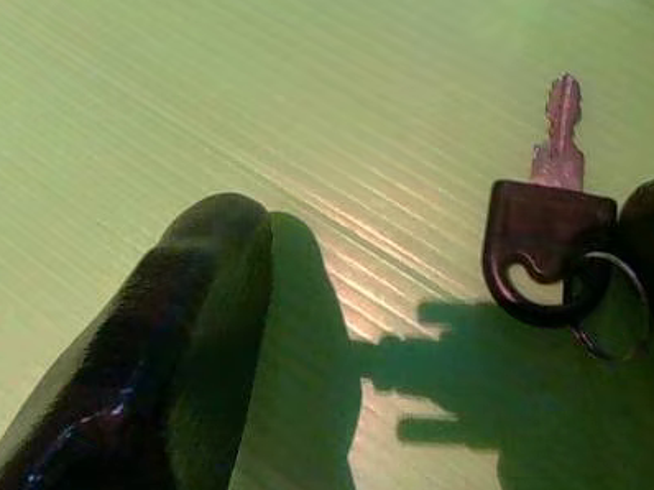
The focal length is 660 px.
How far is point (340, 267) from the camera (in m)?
0.110
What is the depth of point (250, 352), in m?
0.094
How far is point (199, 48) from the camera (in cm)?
12.7
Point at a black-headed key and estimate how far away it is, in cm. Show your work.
Pixel: (541, 227)
Edge pixels: (492, 192), (617, 208)
Span in the image = √((617 - 492)² + (208 - 192)²) = 126 px
Actual span ≈ 2.0 cm
Depth = focal length · actual span / span in the image = 660 · 2.0 / 126 = 10.5 cm
